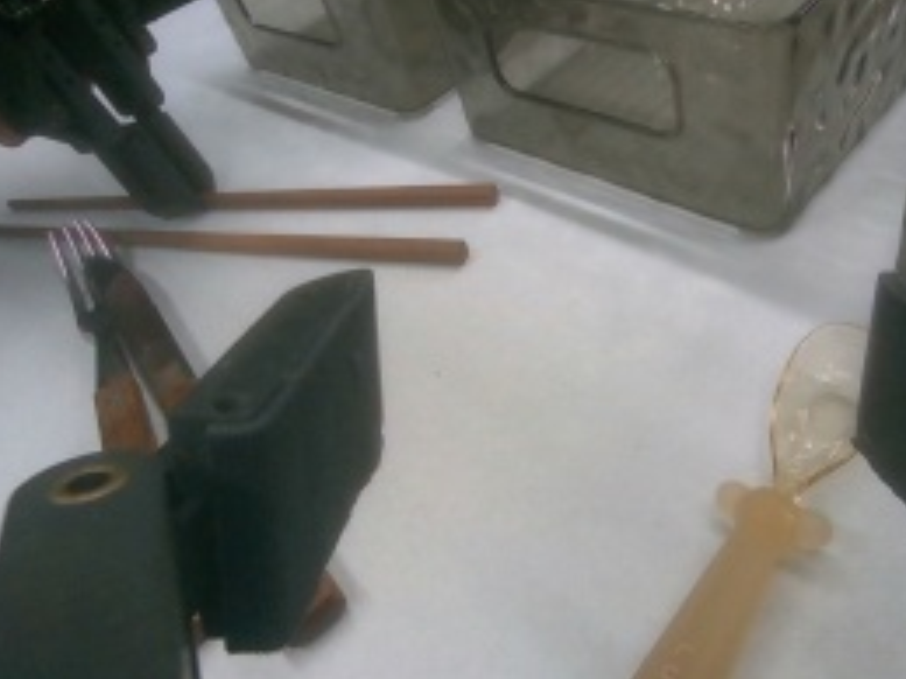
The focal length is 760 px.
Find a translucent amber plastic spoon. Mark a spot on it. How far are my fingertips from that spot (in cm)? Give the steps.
Where the fingertips would meet: at (611, 310), depth ≈ 11.2 cm
Translucent amber plastic spoon: at (781, 530), depth ≈ 17.2 cm
Ahead = object depth - fingertip depth = 17.2 - 11.2 = 6.0 cm
Right of the fingertips ≈ 4.3 cm
Down from the fingertips ≈ 5.3 cm
Distance = √(ahead² + right² + down²) = √(6.0² + 4.3² + 5.3²) = 9.1 cm
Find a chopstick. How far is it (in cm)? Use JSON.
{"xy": [386, 250], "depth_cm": 28.2}
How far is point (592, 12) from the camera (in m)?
0.238
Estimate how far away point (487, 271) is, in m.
0.269
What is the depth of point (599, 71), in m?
0.299
